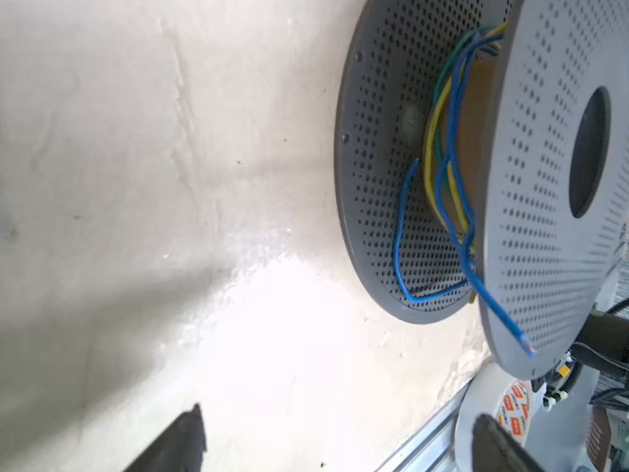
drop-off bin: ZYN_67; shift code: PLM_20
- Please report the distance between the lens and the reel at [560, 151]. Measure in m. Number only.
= 0.123
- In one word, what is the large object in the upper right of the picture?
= Spool
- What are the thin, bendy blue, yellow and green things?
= Electrical wires
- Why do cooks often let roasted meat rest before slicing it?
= Resting helps the meat keep more of its juices when it is cut.
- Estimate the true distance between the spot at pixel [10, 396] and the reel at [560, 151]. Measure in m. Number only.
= 0.185
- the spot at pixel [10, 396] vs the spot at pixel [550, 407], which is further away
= spot at pixel [550, 407]
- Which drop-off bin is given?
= The drop-off bin is ZYN_67.
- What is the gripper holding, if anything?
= Nothing
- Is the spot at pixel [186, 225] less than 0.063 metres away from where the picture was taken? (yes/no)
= No
